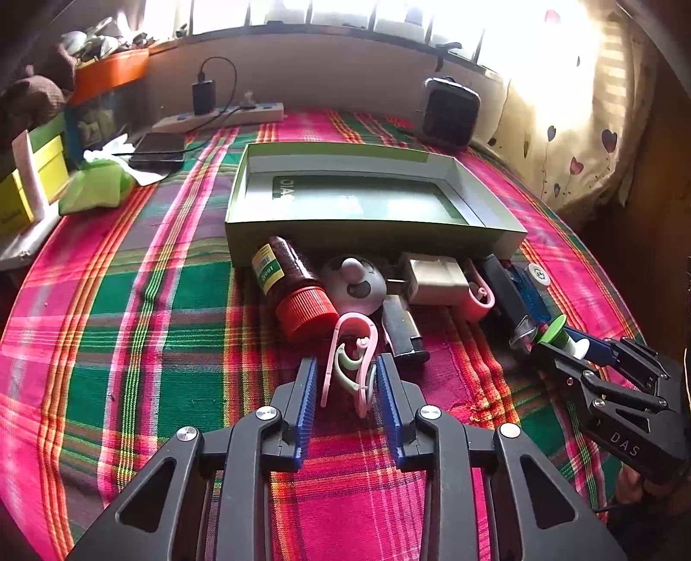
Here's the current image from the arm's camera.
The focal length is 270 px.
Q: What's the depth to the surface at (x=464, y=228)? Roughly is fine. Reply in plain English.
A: From the viewpoint of this photo, the surface at (x=464, y=228) is 17 centimetres away.
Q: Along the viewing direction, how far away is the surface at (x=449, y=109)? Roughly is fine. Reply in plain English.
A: The distance between the lens and the surface at (x=449, y=109) is 36 centimetres.
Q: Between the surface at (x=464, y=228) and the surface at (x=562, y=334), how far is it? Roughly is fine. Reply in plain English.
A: The estimated distance from the surface at (x=464, y=228) to the surface at (x=562, y=334) is 10 centimetres.
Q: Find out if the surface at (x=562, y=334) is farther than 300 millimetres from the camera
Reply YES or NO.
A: NO
